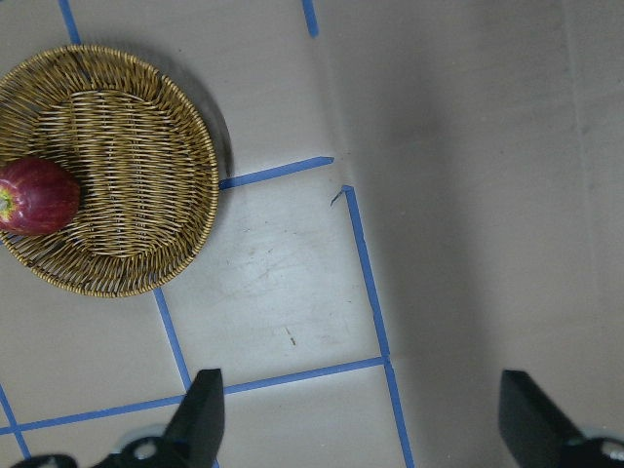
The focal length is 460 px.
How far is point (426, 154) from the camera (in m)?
0.464
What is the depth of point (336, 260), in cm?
49.5
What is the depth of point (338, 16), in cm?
43.4
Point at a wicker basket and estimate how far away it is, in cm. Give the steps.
Position in the image: (92, 109)
Endpoints: (109, 49), (109, 296)
Size in the image = 296 - 49 = 247 px
Actual size: about 24.5 cm
Distance from the camera = focal length * actual size / size in the image = 460 * 24.5 / 247 = 45.6 cm
